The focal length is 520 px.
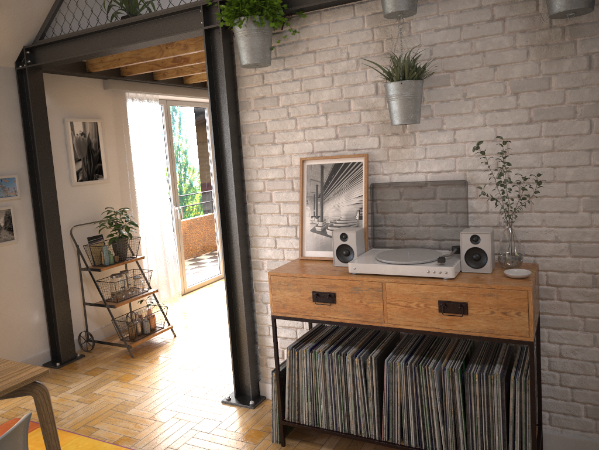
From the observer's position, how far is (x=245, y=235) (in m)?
3.27

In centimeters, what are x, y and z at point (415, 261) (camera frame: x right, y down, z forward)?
(54, 27, 240)

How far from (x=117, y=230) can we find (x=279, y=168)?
2140mm

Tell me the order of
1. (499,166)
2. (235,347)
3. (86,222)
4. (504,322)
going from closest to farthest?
(504,322) → (499,166) → (235,347) → (86,222)

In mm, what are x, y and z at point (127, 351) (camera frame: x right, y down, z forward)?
(-1452, 1253, 4368)

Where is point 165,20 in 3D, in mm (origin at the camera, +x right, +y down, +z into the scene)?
(-860, -1170, 3335)

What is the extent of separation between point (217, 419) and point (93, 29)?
106 inches

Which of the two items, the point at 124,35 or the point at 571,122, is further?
the point at 124,35

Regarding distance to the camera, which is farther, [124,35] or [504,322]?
[124,35]

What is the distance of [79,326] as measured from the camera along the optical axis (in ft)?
14.8

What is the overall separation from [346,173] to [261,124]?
2.11 ft

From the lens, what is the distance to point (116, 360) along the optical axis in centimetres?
419

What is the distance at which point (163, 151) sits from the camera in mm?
5807

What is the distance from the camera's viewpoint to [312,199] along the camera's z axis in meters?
2.96

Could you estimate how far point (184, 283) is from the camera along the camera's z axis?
607 centimetres

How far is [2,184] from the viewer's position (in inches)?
154

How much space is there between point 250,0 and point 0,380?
6.91 feet

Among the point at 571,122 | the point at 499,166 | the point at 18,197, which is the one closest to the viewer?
the point at 571,122

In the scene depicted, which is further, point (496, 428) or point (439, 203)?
point (439, 203)

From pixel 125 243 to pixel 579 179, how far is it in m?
3.54

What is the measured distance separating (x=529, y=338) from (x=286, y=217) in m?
1.51

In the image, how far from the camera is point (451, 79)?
8.53ft

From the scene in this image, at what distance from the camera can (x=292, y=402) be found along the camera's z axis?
9.03 ft
